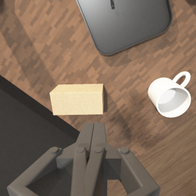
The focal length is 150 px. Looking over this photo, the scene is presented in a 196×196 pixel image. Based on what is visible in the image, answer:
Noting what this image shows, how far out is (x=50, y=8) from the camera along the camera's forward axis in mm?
370

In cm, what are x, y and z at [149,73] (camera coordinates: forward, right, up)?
(41.2, 14.6, 6.9)

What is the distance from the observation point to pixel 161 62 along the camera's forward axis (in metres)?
0.399

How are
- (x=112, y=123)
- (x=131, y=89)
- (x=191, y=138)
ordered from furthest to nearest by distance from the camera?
(x=191, y=138)
(x=112, y=123)
(x=131, y=89)

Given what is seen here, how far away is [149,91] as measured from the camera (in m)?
0.412

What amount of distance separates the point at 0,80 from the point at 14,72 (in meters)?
0.249

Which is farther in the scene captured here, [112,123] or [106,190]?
[106,190]

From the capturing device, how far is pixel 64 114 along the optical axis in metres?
0.393

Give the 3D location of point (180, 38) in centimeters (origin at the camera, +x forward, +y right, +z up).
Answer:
(37.3, 21.4, 15.4)

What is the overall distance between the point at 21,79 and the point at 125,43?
0.311m

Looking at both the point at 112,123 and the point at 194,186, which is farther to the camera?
the point at 194,186

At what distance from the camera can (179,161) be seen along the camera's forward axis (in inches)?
50.58

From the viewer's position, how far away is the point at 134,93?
436 mm

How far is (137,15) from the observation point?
0.359 m

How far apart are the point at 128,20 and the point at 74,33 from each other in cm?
14.1

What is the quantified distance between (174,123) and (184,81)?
0.576ft

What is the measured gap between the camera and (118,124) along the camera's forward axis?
479 millimetres

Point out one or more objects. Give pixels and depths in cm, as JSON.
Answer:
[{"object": "mug", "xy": [172, 96], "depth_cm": 42.9}, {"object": "box", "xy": [77, 99], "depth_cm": 37.5}]
